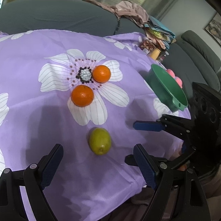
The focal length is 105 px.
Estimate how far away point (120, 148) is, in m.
0.174
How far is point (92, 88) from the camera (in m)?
0.236
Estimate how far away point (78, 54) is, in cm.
25.0
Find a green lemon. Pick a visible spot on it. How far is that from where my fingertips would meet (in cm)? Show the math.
Where the fingertips would meet: at (99, 143), depth: about 13.1 cm
Green lemon: at (100, 141), depth: about 14.5 cm
Ahead = object depth - fingertip depth = 14.5 - 13.1 = 1.4 cm
Right of the fingertips: about 0.2 cm
Down from the fingertips: about 0.1 cm
Straight-line distance = sqrt(ahead^2 + right^2 + down^2) = sqrt(1.4^2 + 0.2^2 + 0.1^2) = 1.4 cm
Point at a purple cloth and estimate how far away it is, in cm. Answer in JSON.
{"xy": [23, 71], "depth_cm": 17.1}
